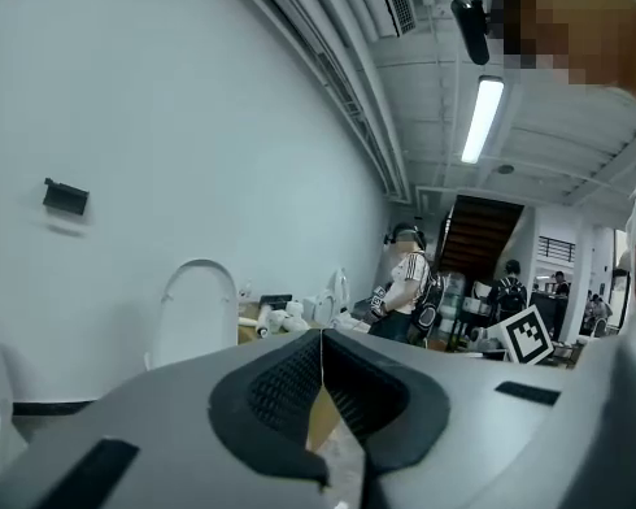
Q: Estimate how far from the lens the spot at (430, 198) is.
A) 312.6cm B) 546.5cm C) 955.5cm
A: A
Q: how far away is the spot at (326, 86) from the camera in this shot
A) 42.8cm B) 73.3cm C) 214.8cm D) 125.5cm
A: D
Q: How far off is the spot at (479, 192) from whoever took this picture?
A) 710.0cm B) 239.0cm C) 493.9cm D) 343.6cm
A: B
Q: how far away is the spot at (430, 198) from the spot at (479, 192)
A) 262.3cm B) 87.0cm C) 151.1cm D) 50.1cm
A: B
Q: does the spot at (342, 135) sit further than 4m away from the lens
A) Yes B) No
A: B
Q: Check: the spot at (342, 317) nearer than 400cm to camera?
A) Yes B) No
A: A
